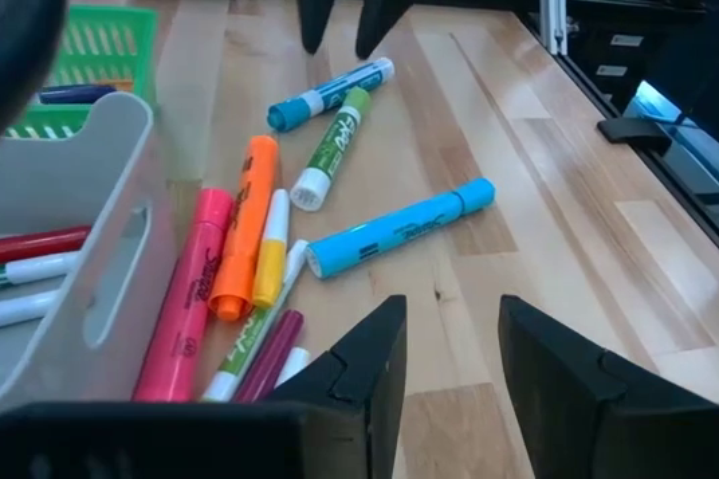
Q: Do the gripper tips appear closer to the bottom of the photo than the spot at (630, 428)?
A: no
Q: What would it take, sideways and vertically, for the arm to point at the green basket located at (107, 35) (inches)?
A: 8.0 in left, 3.3 in up
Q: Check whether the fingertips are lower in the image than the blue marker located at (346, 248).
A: yes
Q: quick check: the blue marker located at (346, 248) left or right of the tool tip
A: left
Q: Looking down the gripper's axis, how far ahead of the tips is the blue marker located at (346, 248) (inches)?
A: 4.3 in
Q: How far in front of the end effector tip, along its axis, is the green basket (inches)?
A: 7.9 in
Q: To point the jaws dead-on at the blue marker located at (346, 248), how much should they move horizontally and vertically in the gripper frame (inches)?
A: 1.8 in left, 0.9 in down
